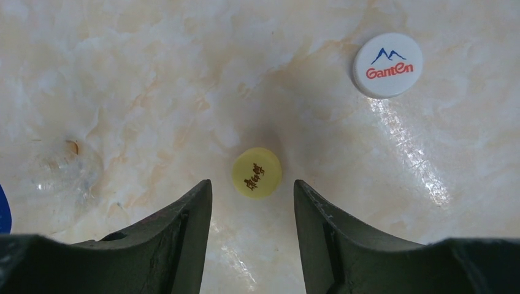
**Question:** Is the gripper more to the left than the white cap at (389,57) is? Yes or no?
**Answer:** Yes

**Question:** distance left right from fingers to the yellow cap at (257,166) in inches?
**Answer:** 0.1 to the right

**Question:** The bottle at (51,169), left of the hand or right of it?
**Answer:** left

